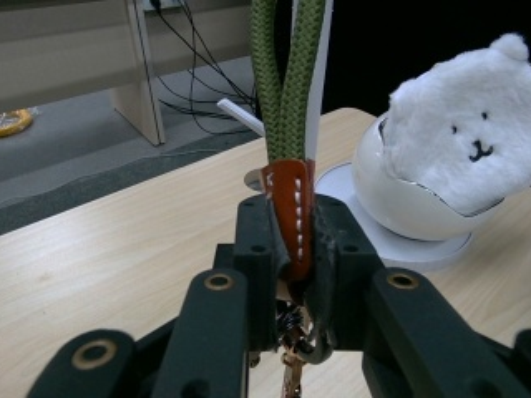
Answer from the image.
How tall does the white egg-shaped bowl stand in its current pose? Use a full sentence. The white egg-shaped bowl stands 4.0 inches high.
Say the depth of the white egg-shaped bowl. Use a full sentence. The white egg-shaped bowl appears at a camera distance of 11.6 inches.
